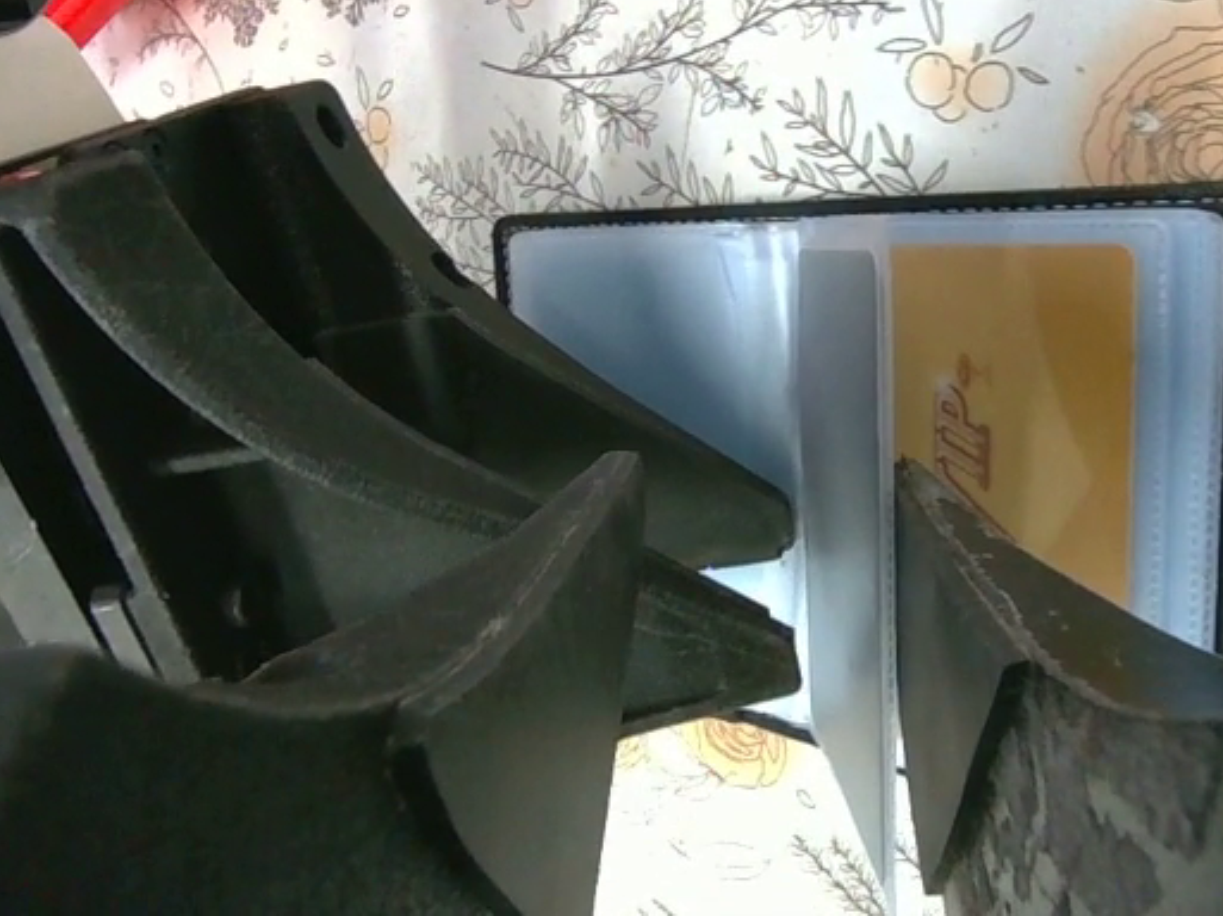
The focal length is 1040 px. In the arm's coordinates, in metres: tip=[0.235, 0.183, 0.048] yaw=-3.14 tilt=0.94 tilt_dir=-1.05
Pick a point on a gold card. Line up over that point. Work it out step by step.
Gold card: pixel (1009, 308)
Where the gripper would land: (886, 441)
Gap right in the image ≈ 0.020 m
Gap up in the image ≈ 0.024 m
Image right, in the arm's axes = (cos(yaw), sin(yaw)) = (cos(-3.14), sin(-3.14)) = (-1.000, -0.002)
Image up, in the arm's axes = (-sin(yaw), cos(yaw)) = (0.002, -1.000)
Move = gap right * image right + gap up * image up = 0.020 * (-1.000, -0.002) + 0.024 * (0.002, -1.000) = (-0.020, -0.024) m
Goal = tip + move = (0.235, 0.183) + (-0.020, -0.024) = (0.215, 0.159) m
Distance to move = sqrt((-0.020)^2 + (-0.024)^2) = 0.031 m
Lined up before the move (within 0.02 m)? 0.031 >= 0.02, so no
